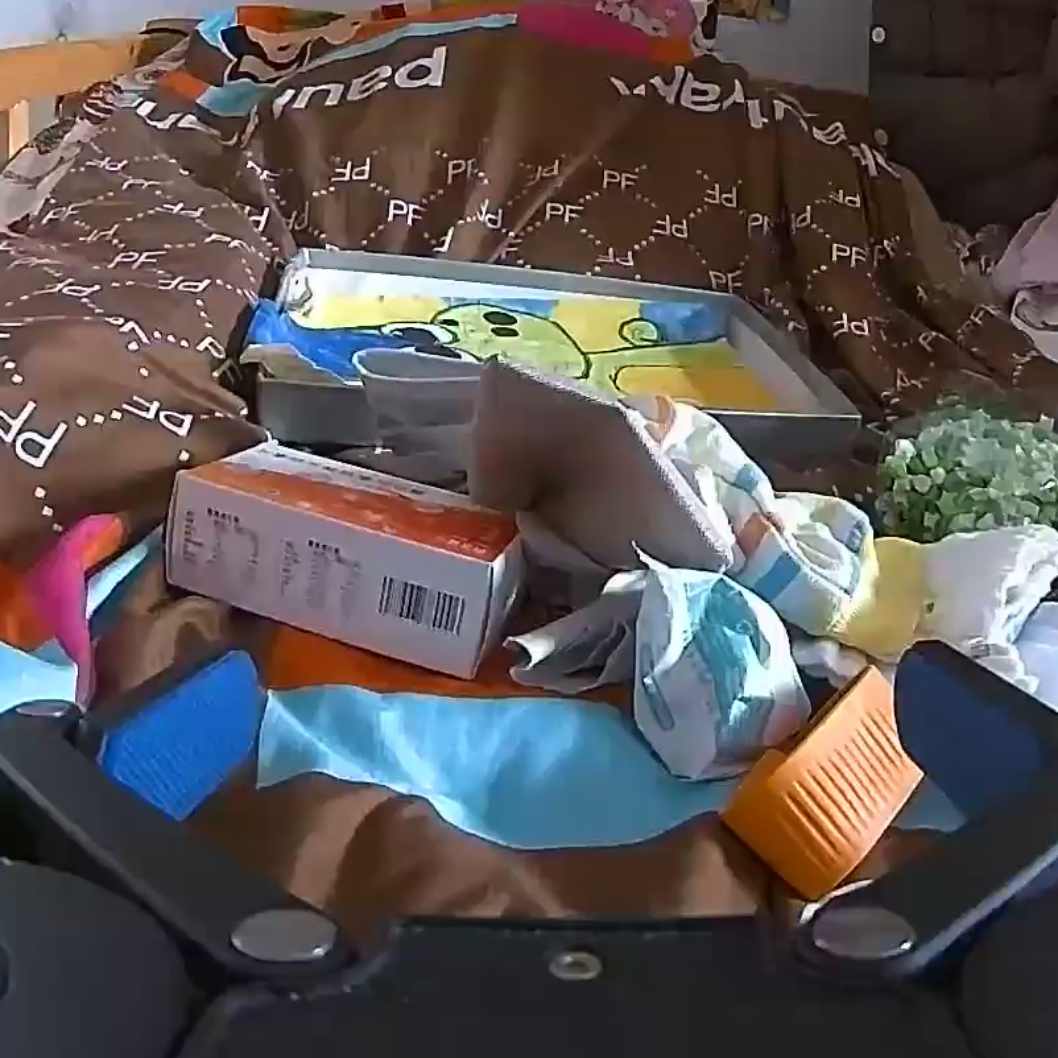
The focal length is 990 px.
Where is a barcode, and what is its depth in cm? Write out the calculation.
Position in the image: (429, 608)
Edges: (380, 595), (461, 617)
Span in the image = sqrt((461 - 380)^2 + (617 - 595)^2) = 84 px
Real span ≈ 3.0 cm
Distance from the camera = focal length * real span / span in the image = 990 * 3.0 / 84 = 35.4 cm
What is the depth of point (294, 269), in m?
0.690
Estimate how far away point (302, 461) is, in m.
0.405
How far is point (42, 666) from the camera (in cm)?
25.4
